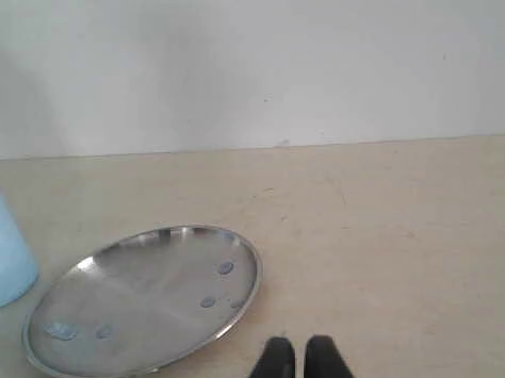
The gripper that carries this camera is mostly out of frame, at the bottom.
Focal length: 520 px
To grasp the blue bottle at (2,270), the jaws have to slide left.
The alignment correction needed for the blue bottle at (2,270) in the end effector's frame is 26.7 cm to the left and 12.5 cm down.
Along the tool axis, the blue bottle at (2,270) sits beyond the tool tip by 33.5 cm.
